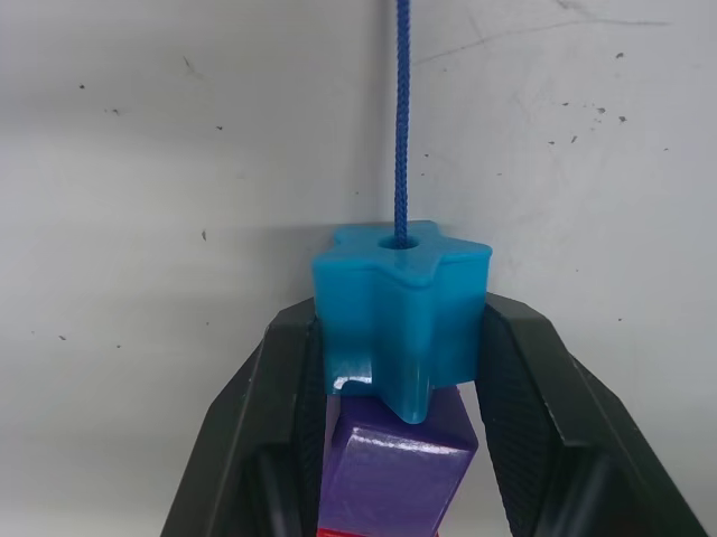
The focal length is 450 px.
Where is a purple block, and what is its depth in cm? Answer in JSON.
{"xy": [394, 472], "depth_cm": 8.8}
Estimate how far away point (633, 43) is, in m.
0.085
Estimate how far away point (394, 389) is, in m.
0.082
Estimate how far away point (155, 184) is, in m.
0.094
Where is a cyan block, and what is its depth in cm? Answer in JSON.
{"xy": [399, 312], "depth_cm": 7.5}
